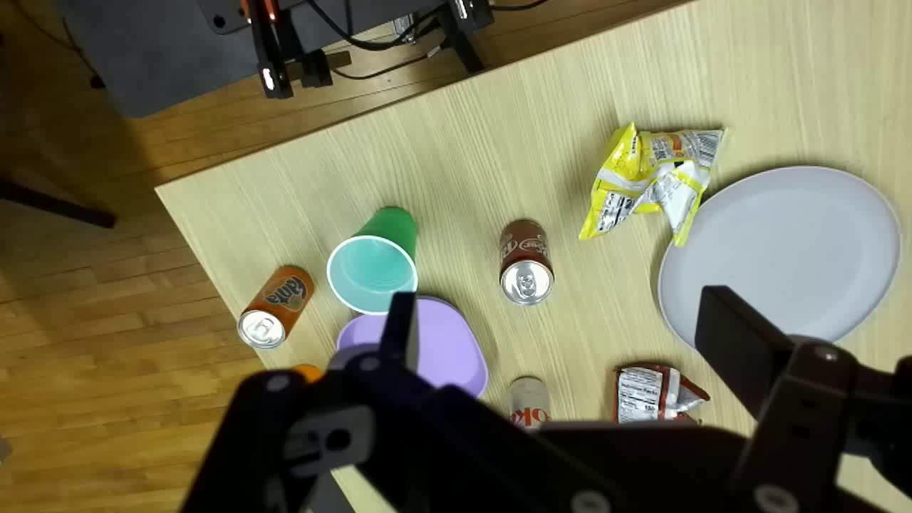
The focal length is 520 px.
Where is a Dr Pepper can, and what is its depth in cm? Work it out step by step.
Pixel: (524, 249)
Opposite edges: (501, 261), (550, 261)
Size in pixels = 550 − 501 = 49 px
Actual size ≈ 5.1 cm
Distance = focal length × actual size / size in pixels = 520 × 5.1 / 49 = 54.1 cm
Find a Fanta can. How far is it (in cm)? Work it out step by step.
Pixel: (278, 307)
Opposite edges: (249, 344), (305, 270)
Size in pixels = √((305 − 249)² + (344 − 270)²) = 93 px
Actual size ≈ 11.4 cm
Distance = focal length × actual size / size in pixels = 520 × 11.4 / 93 = 63.7 cm
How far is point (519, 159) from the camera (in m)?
0.58
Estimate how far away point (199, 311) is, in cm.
162.2
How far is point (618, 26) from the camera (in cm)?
51.9
